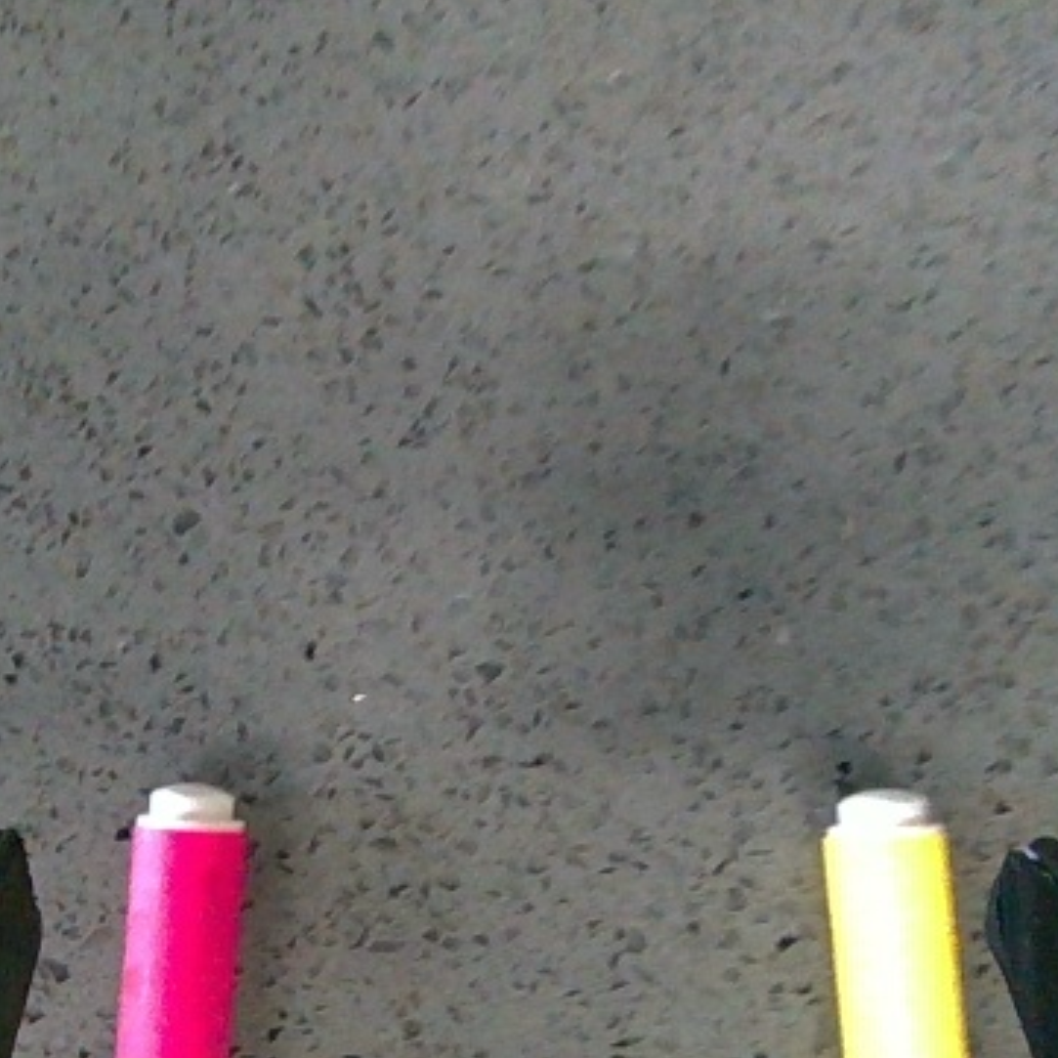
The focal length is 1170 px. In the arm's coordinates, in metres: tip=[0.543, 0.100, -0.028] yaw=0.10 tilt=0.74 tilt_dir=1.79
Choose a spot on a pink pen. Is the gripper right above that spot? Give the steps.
Pink pen: pixel (191, 836)
Where the gripper would land: (495, 865)
Error right in the picture ≈ -0.040 m
Error up in the picture ≈ 0.003 m
Picture right, in the arm's axes = (cos(yaw), sin(yaw)) = (cos(0.10), sin(0.10)) = (0.995, 0.100)
Picture up, in the arm's axes = (-sin(yaw), cos(yaw)) = (-0.100, 0.995)
Move = error right × picture right + error up × picture up = -0.040 × (0.995, 0.100) + 0.003 × (-0.100, 0.995) = (-0.040, -0.001) m
New position = tip + move = (0.543, 0.100) + (-0.040, -0.001) = (0.503, 0.099) m
Length of the move = √((-0.040)² + (-0.001)²) = 0.040 m
Lined up (within 0.02 m)? 0.040 ≥ 0.02, so no
